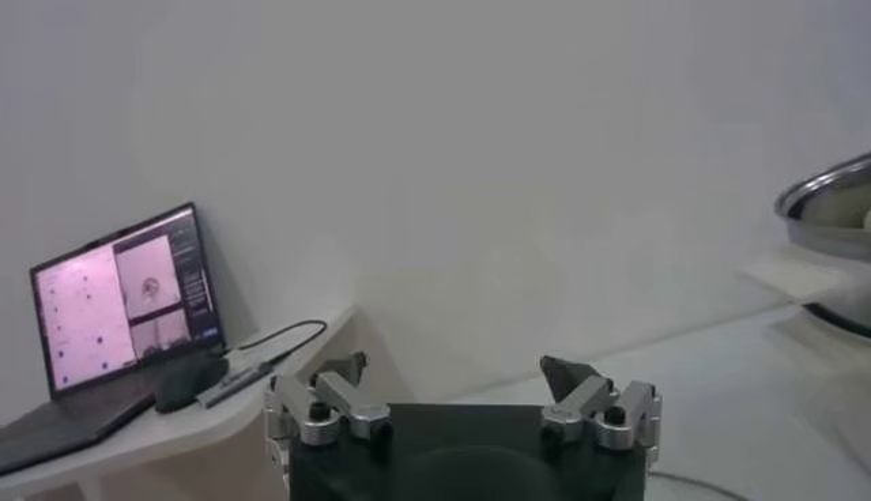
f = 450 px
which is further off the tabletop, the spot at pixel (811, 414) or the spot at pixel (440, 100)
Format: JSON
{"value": "spot at pixel (440, 100)"}
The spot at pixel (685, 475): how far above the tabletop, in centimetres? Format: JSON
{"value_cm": 0.0}
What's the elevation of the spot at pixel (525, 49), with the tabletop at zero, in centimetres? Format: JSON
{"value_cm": 45.4}
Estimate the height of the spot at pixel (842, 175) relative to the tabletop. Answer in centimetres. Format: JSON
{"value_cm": 21.0}
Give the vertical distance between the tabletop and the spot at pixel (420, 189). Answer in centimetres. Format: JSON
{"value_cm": 32.6}
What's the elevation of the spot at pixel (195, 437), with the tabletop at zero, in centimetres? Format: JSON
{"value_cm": 19.7}
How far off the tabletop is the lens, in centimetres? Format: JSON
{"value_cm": 34.3}
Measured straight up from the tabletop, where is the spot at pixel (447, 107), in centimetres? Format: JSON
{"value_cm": 42.3}
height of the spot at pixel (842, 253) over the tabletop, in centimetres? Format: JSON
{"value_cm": 19.8}
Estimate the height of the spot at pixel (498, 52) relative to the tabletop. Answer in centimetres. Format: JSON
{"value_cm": 46.5}
